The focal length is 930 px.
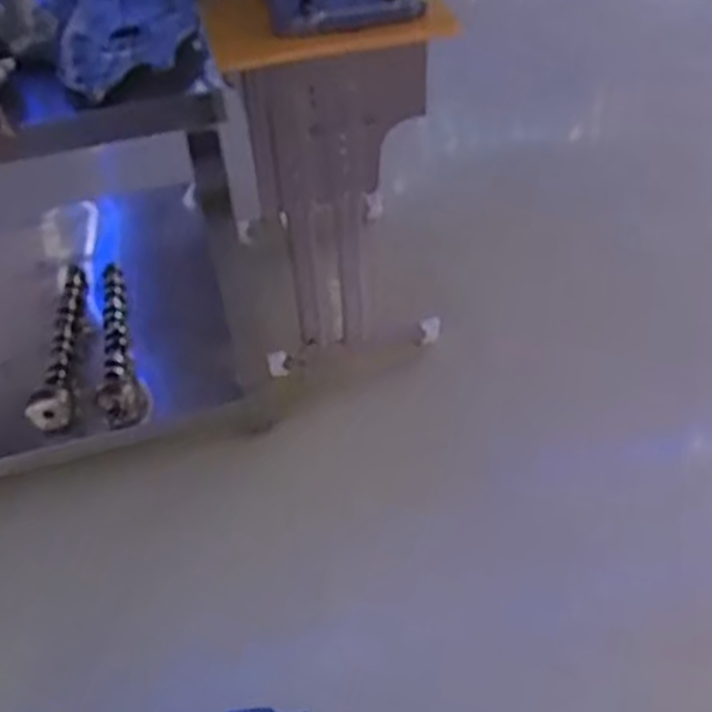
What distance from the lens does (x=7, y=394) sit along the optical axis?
1.811 meters

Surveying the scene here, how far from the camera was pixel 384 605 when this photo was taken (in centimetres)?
224.1

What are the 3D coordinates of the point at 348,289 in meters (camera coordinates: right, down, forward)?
(-0.013, -0.128, 1.791)

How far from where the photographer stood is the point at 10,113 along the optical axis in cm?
126.8

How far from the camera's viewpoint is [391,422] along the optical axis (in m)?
2.023

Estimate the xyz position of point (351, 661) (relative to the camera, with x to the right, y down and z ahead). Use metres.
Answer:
(-0.009, 0.731, 2.263)

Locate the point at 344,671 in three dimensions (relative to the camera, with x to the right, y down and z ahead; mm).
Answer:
(-26, 757, 2273)

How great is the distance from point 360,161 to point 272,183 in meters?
0.162

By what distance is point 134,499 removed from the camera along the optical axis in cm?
193.3

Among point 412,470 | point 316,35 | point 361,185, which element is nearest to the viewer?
point 316,35

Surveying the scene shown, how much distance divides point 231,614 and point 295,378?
0.593 metres

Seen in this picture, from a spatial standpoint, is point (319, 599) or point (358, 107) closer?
point (358, 107)

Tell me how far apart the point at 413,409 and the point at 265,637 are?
2.043ft

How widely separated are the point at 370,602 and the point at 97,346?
90.4 centimetres

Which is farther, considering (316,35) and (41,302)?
(41,302)

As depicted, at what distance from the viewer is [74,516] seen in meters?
1.903

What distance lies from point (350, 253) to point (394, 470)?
0.574 m

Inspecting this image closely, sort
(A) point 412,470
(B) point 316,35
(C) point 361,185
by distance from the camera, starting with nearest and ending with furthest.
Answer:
(B) point 316,35, (C) point 361,185, (A) point 412,470

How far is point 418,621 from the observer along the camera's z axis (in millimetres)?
2310

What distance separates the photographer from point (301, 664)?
220.1cm

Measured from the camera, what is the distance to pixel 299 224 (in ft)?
5.536

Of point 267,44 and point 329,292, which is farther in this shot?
point 329,292

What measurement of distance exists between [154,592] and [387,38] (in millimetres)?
1259
